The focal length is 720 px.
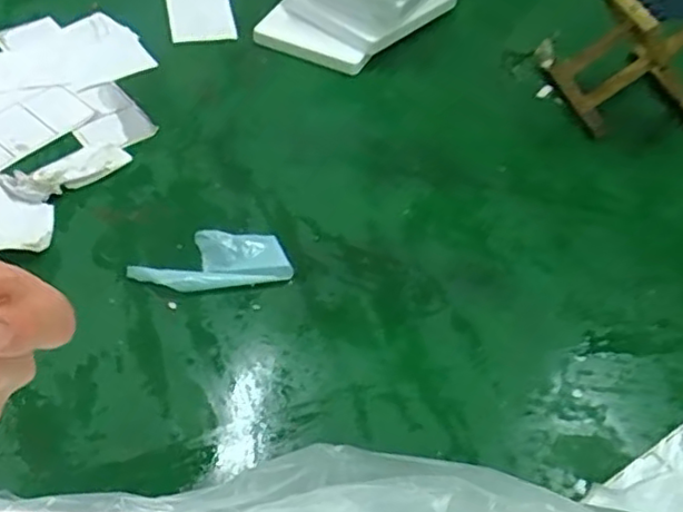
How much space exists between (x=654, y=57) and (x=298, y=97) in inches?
27.29

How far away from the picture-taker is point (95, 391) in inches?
39.84

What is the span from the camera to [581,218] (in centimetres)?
137.4

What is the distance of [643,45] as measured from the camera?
1.51 m

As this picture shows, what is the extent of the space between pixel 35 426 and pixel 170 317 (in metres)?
0.26

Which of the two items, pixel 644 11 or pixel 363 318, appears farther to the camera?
pixel 644 11

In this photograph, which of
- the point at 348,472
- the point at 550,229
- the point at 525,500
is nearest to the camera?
the point at 525,500

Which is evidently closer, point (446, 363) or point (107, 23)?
point (446, 363)

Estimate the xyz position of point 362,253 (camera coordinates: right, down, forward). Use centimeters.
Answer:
(3.2, -0.3, 123.2)

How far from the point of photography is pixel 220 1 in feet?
5.41

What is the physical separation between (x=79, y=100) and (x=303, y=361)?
0.72 metres

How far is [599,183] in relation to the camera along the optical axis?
1435mm

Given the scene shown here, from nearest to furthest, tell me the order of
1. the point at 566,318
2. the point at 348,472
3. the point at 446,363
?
the point at 348,472 < the point at 446,363 < the point at 566,318

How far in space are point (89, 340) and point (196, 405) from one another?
20.1 centimetres

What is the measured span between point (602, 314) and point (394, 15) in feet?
2.32

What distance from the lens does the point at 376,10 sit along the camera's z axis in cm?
149.6

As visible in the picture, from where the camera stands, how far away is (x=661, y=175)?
58.03 inches

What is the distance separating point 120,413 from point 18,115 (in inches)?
27.25

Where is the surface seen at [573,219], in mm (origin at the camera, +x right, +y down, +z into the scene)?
(409, -61, 1366)

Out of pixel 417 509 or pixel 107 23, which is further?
pixel 107 23

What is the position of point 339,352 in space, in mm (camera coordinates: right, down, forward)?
(-4, 148, 1113)

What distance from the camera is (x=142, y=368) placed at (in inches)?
40.85

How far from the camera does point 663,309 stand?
1.21 meters
